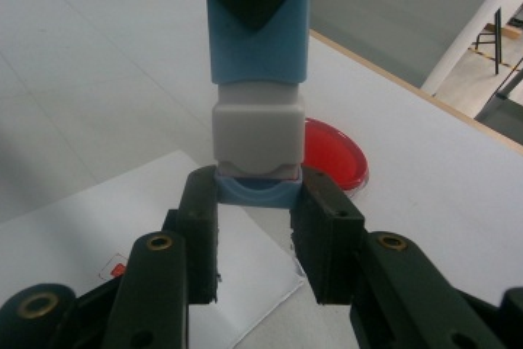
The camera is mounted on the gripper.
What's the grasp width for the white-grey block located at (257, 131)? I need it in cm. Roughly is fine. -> 2cm
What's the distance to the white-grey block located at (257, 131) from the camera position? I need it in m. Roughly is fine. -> 0.08m
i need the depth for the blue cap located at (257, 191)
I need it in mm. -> 88mm
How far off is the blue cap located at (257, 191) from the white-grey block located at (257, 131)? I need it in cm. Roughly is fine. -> 2cm
